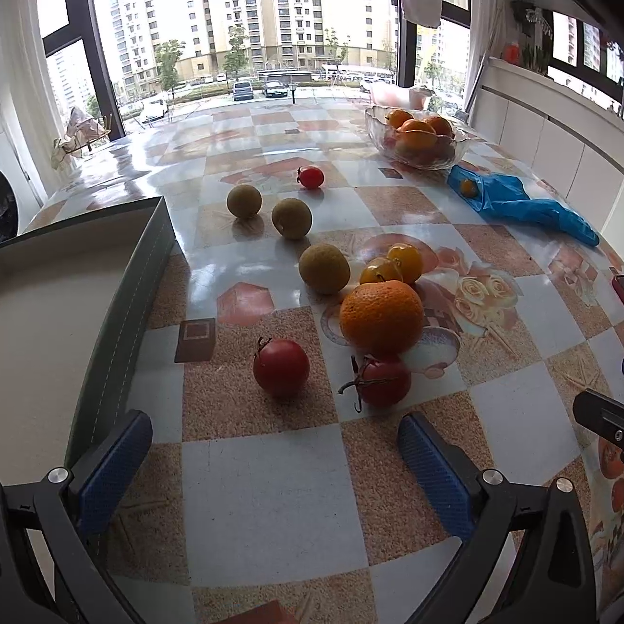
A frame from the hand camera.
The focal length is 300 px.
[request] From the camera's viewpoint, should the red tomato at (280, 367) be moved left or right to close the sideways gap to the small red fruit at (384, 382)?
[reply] right
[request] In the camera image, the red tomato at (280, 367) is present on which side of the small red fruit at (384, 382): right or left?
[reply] left
